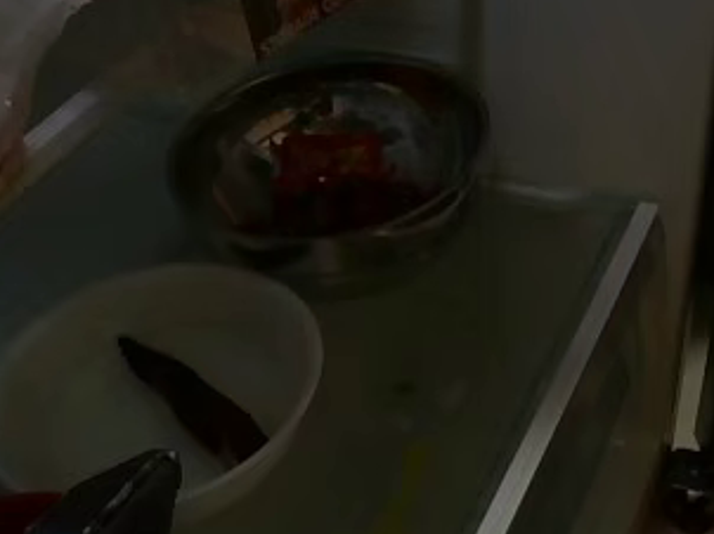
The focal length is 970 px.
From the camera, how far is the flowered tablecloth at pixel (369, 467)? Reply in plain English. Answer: I'd need a view that shows the flowered tablecloth, and this one doesn't.
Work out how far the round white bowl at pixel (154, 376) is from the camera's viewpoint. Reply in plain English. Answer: Approximately 48.6 centimetres.
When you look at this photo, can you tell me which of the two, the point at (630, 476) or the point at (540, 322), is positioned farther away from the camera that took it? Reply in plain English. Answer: The farther one is the point at (630, 476).
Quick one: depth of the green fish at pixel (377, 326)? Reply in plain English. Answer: I don't see any green fish in this image.
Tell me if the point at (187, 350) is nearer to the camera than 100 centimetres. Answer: yes
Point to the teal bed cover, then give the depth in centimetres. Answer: This photo doesn't show any teal bed cover.
